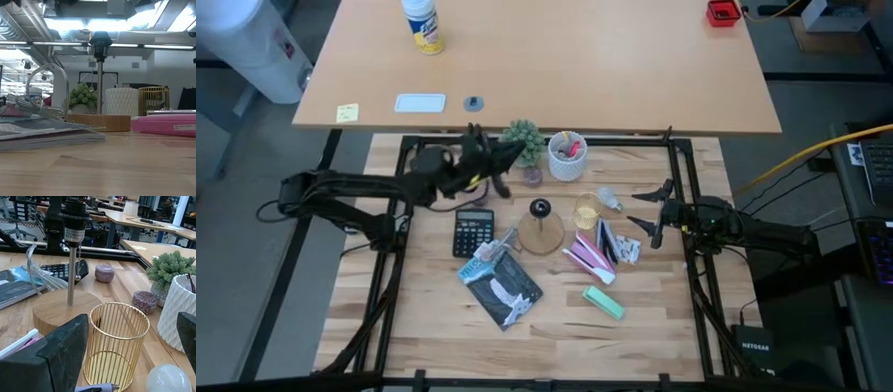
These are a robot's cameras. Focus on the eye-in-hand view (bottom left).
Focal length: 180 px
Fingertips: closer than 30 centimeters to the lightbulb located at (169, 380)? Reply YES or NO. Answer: YES
